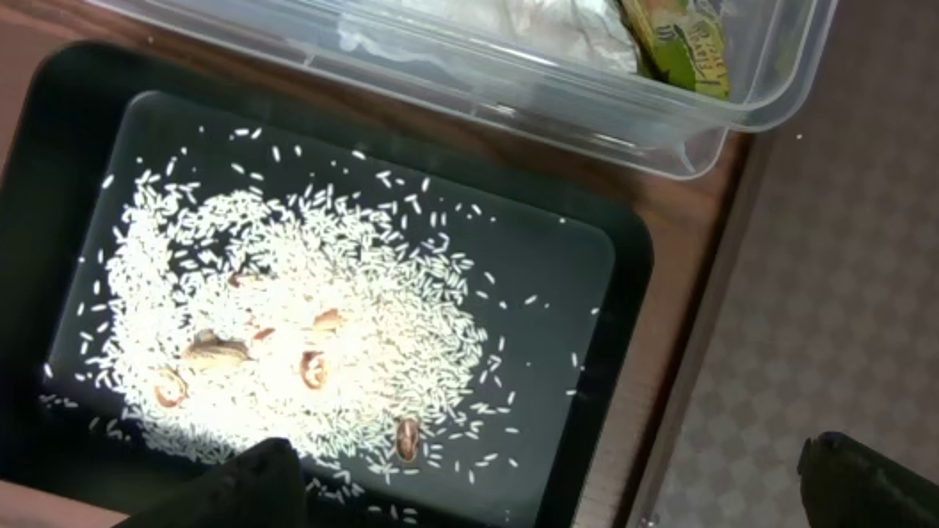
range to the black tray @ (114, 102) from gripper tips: 292mm.
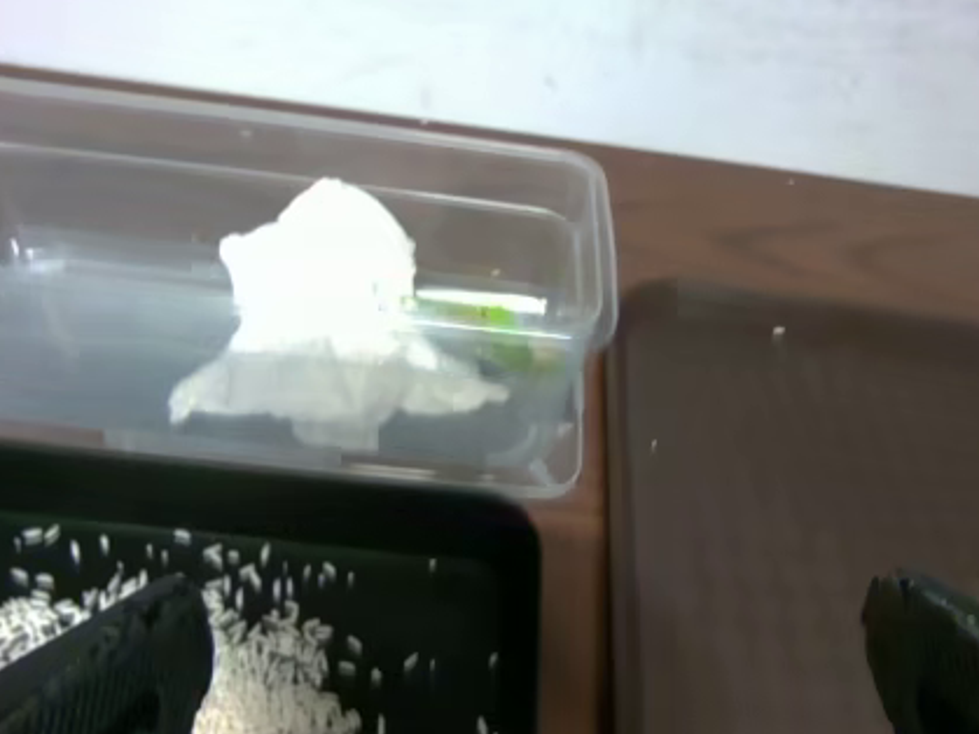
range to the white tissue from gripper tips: 223mm.
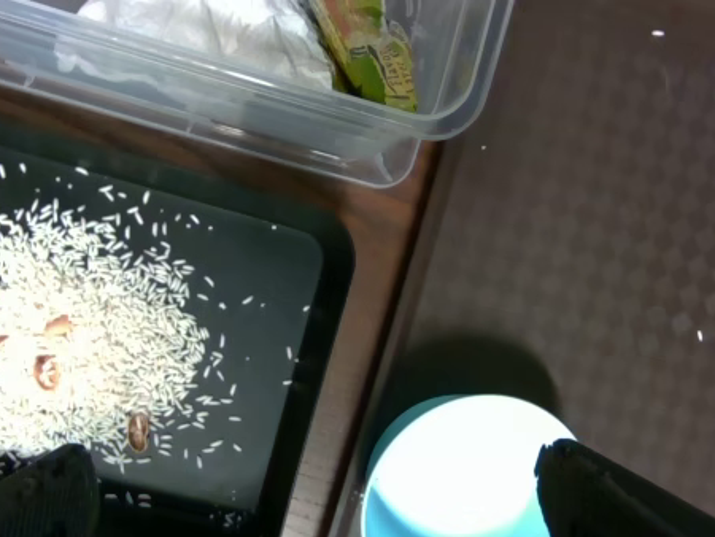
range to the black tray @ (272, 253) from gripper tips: 195mm.
